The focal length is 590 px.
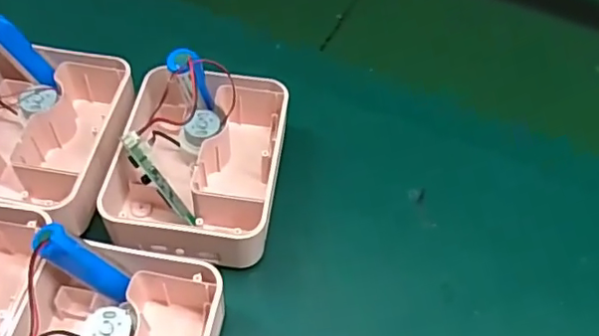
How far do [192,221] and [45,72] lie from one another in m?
0.151

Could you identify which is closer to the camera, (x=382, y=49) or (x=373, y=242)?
(x=373, y=242)

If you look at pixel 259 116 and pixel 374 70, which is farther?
pixel 374 70

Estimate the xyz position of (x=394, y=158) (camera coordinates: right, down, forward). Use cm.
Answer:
(6.9, -0.7, 42.6)

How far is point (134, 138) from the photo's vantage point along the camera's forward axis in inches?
13.59

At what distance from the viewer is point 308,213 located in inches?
15.42

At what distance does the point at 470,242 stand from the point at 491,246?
0.014m

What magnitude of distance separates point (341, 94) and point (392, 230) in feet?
0.419

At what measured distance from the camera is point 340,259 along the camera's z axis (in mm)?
376

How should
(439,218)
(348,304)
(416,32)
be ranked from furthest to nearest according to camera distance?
(416,32)
(439,218)
(348,304)

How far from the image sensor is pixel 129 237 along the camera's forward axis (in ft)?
1.156

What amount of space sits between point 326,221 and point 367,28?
0.713 feet

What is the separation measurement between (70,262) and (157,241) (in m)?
0.064

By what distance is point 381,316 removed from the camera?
1.172 feet

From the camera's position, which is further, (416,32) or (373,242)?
(416,32)

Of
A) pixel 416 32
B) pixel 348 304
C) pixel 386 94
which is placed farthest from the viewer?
pixel 416 32

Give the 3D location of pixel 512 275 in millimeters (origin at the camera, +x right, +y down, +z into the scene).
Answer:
(136, 69, 376)

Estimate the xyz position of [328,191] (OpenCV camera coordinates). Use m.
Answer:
(0.020, 0.016, 0.402)

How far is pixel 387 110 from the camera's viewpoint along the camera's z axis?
1.504 feet

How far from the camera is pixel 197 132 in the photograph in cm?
38.0

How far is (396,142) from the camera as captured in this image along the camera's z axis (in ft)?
1.428

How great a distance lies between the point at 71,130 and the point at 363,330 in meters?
0.240

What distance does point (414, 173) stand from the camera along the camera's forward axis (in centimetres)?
41.9
